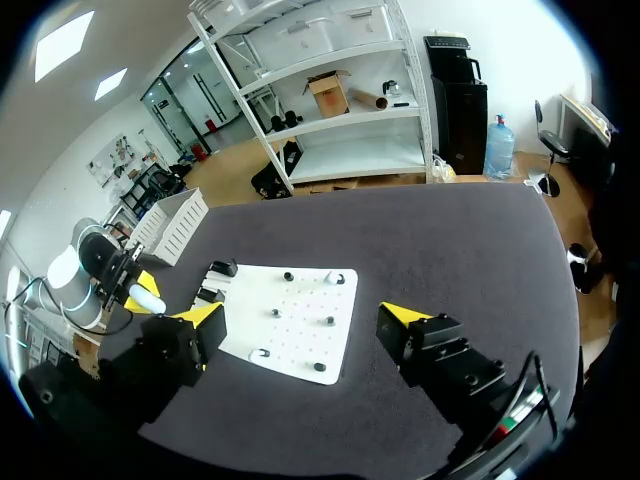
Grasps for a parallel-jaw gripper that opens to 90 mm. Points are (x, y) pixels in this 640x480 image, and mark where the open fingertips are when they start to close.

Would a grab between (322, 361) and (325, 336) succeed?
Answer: No

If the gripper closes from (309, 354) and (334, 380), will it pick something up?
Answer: Yes

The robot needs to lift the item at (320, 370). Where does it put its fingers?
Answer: [[319, 380], [323, 355]]

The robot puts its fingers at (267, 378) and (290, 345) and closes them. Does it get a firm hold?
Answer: No

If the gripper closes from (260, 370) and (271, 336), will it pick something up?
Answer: Yes

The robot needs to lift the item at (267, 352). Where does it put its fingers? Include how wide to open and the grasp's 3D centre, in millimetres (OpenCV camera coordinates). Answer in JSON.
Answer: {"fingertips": [[261, 368], [267, 337]], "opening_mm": 46, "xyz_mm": [-58, 162, 249]}

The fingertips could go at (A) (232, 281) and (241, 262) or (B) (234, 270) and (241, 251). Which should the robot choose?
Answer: A

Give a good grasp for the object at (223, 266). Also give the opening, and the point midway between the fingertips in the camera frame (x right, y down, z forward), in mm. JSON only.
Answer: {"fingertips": [[213, 272], [245, 269]], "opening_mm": 83, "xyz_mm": [-149, 71, 372]}

